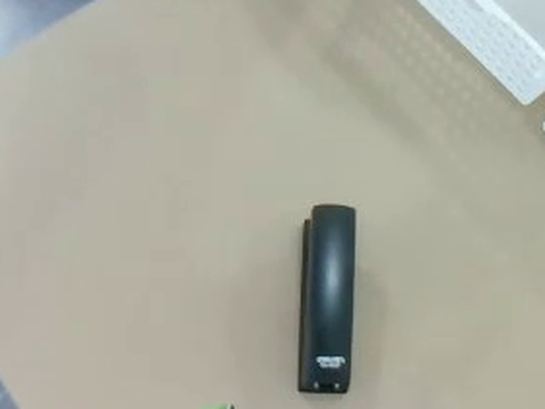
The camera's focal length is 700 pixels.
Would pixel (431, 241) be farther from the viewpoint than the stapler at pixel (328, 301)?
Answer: yes
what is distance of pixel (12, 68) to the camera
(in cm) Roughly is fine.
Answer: 53 cm
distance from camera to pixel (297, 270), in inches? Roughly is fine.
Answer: 19 in
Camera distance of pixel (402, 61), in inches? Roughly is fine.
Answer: 22 in
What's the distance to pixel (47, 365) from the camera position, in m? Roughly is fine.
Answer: 0.44 m
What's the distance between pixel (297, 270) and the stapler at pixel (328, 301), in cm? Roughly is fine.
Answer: 6 cm
